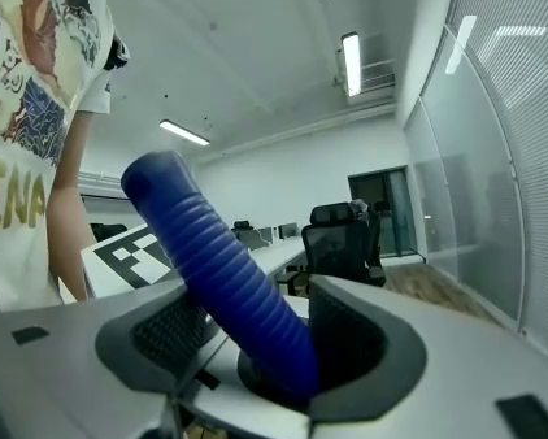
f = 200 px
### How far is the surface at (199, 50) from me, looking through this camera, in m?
2.046

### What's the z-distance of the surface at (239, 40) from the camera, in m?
2.027

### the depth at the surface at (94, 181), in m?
3.054

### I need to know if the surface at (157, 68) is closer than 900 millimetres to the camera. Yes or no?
No

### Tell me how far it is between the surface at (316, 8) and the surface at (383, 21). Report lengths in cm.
108.0

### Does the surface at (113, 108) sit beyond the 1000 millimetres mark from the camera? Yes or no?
Yes

